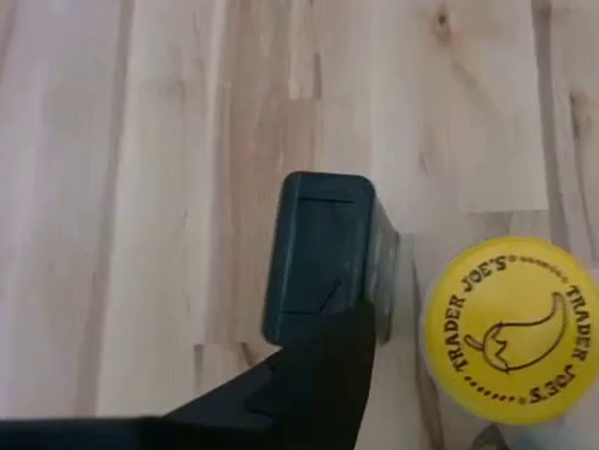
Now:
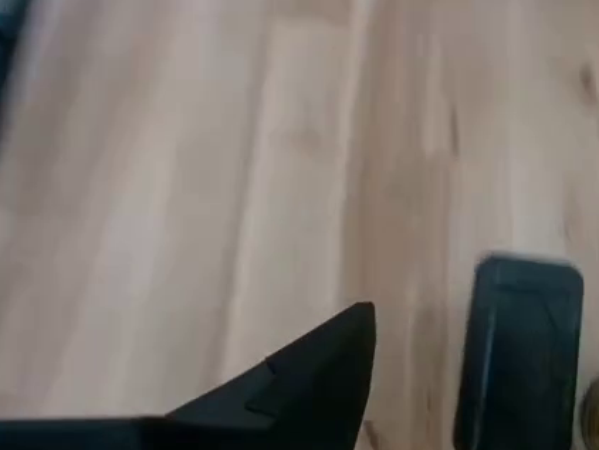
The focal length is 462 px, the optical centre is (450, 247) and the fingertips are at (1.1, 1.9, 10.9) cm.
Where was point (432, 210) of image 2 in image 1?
[298, 148]
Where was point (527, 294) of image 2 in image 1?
[321, 202]
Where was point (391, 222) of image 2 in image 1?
[260, 161]
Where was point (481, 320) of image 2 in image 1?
[284, 227]
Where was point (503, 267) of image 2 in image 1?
[302, 179]
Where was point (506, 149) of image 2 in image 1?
[366, 88]
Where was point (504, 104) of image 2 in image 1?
[365, 45]
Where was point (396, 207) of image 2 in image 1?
[265, 148]
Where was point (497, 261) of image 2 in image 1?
[297, 175]
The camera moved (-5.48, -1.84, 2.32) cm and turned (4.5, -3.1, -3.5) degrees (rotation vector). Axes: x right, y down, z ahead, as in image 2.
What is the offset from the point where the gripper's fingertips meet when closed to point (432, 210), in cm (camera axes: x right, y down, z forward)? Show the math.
In image 1: (298, 148)
Lens distortion: small
Corrected for the turn = (298, 148) rotated by (-4.5, 3.1, 3.5) degrees = (332, 179)
Shift in x = 332 − 432 = -100 px
Pixels from centre = 332 − 450 = -118 px
Depth = (focal length × move right − pixels from centre × move ahead) ÷ shift = (462 × (-5.48) − (-118) × 2.32) ÷ (-100) = (-2531.76 − (-273.76)) ÷ (-100) = -2258 ÷ (-100) = 22.6 cm
Right of the camera = (x − centre x) × depth ÷ focal length = (432 − 450) × 22.6 ÷ 462 = -0.9 cm
Down from the camera = (y − centre y) × depth ÷ focal length = (210 − 247) × 22.6 ÷ 462 = -1.8 cm
Offset = (right, down, depth) − fingertips = (-0.9, -1.8, 22.6) − (1.1, 1.9, 10.9) = (-2.0, -3.7, 11.7) cm
Between the fingers? no
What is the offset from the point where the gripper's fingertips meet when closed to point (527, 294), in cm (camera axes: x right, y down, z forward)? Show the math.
In image 1: (321, 202)
Lens distortion: small
Corrected for the turn = (321, 202) rotated by (-4.5, 3.1, 3.5) degrees = (350, 232)
Shift in x = 350 − 527 = -177 px
Pixels from centre = 350 − 450 = -100 px
Depth = (focal length × move right − pixels from centre × move ahead) ÷ shift = (462 × (-5.48) − (-100) × 2.32) ÷ (-177) = (-2531.76 − (-232)) ÷ (-177) = -2299.76 ÷ (-177) = 13.0 cm
Right of the camera = (x − centre x) × depth ÷ focal length = (527 − 450) × 13.0 ÷ 462 = 2.2 cm
Down from the camera = (y − centre y) × depth ÷ focal length = (294 − 247) × 13.0 ÷ 462 = 1.3 cm
Offset = (right, down, depth) − fingertips = (2.2, 1.3, 13.0) − (1.1, 1.9, 10.9) = (1.1, -0.6, 2.1) cm
Between the fingers? no
